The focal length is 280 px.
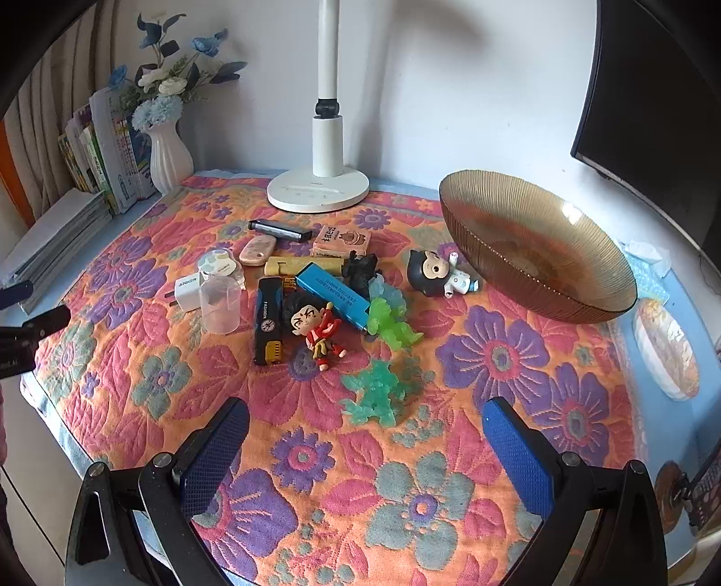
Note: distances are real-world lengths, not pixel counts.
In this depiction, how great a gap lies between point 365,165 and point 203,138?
38.8 centimetres

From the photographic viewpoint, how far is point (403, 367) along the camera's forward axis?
0.691 ft

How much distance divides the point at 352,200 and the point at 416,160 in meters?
0.17

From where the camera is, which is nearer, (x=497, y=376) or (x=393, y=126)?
(x=497, y=376)

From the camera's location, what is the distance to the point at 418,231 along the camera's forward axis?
335 mm

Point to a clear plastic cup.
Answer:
(220, 302)

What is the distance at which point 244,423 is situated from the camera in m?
0.10

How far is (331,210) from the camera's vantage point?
35.0cm

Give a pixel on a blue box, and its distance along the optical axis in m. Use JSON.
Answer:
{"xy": [331, 295], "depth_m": 0.232}

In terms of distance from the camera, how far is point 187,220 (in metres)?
0.34

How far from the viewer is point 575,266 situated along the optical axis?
0.30m

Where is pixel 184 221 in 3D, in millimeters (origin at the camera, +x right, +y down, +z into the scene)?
(-267, -147, 334)

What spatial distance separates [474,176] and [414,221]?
10.9cm

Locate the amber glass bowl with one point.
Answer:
(537, 252)

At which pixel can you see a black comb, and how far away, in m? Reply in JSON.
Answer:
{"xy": [268, 319], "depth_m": 0.215}

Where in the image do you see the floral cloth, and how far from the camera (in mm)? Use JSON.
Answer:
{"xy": [495, 360], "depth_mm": 216}

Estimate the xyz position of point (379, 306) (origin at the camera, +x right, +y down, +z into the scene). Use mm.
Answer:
(12, -10, 211)

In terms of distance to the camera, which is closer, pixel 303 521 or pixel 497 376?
pixel 303 521

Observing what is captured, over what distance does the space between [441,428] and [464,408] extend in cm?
2.5

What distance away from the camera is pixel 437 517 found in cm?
13.7

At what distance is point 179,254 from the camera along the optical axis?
0.943ft

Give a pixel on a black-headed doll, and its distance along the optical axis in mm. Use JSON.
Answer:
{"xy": [439, 274], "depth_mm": 243}

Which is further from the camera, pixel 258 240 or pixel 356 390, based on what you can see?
pixel 258 240
